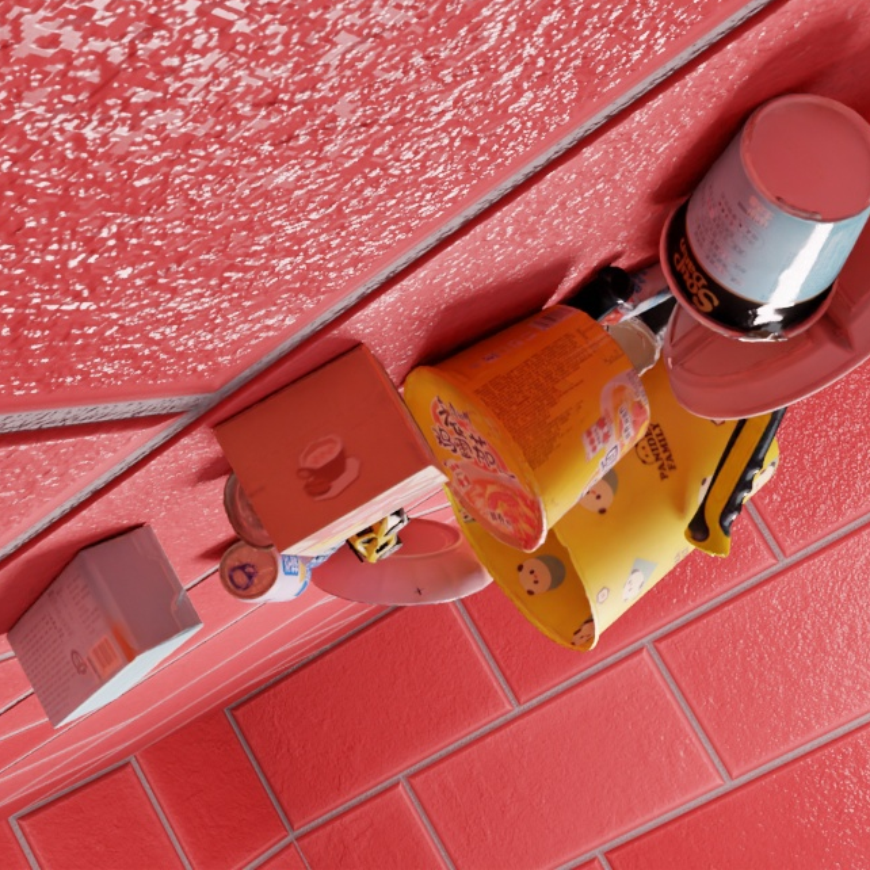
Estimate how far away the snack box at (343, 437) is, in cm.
69.1
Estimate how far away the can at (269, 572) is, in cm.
106.7
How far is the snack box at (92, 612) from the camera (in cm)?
80.9
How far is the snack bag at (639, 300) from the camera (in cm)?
88.9
